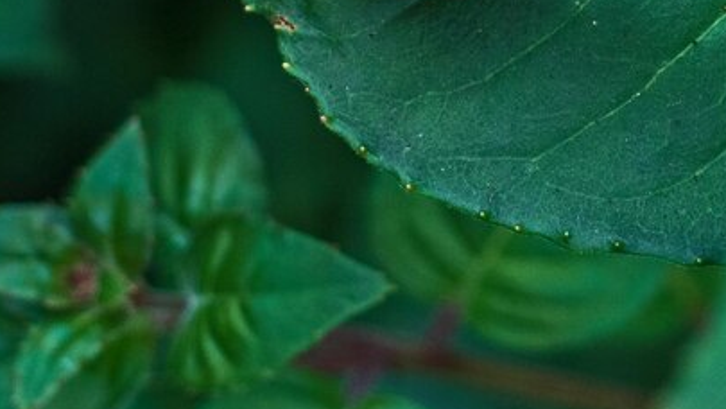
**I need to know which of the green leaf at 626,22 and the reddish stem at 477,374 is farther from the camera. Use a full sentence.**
Of the green leaf at 626,22 and the reddish stem at 477,374, the one farther from the camera is the reddish stem.

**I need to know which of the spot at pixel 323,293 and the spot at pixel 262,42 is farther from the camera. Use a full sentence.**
Of the spot at pixel 323,293 and the spot at pixel 262,42, the one farther from the camera is the spot at pixel 262,42.

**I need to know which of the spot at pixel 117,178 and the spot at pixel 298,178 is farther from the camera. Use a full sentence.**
Of the spot at pixel 117,178 and the spot at pixel 298,178, the one farther from the camera is the spot at pixel 298,178.

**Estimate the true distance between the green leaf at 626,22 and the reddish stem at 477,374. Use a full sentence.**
The actual distance between the green leaf at 626,22 and the reddish stem at 477,374 is close to 4.7 cm.

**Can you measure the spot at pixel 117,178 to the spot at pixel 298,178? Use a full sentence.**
The spot at pixel 298,178 lies at a distance from the spot at pixel 117,178 of about 7.9 cm.

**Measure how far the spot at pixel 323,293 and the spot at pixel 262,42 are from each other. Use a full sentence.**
From the spot at pixel 323,293 to the spot at pixel 262,42 it is 9.3 cm.

